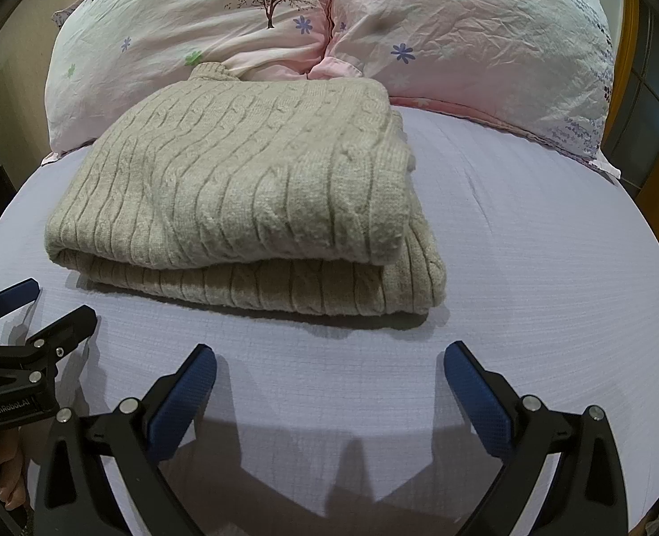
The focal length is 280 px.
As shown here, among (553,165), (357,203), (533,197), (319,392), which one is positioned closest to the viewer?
(357,203)

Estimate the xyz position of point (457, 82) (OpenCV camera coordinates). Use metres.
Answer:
(0.135, -0.199, 0.219)

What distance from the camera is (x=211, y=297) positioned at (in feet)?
0.366

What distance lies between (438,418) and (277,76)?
12.64 inches

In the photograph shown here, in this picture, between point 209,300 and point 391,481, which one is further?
point 209,300

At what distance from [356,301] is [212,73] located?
0.271m

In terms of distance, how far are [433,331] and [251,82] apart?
0.195 metres

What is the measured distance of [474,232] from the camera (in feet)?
0.487

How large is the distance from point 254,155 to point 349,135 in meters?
0.037

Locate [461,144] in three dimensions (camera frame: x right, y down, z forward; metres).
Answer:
(0.120, -0.114, 0.211)

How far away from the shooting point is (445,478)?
0.076 meters

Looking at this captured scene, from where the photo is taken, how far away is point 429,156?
7.60 inches

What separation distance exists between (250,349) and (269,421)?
0.032m

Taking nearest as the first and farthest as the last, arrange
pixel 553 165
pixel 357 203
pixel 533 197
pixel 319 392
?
1. pixel 357 203
2. pixel 319 392
3. pixel 533 197
4. pixel 553 165

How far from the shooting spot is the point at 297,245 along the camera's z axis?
8.4 centimetres

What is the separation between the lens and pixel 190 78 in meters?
0.214

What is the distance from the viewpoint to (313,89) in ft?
0.466

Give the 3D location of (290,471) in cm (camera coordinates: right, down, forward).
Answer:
(-1.5, 7.5, 8.0)

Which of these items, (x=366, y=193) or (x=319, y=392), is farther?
(x=319, y=392)

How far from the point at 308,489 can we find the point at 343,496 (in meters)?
0.013

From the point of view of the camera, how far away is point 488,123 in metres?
0.248

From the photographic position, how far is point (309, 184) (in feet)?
0.245

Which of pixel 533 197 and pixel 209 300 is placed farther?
pixel 533 197
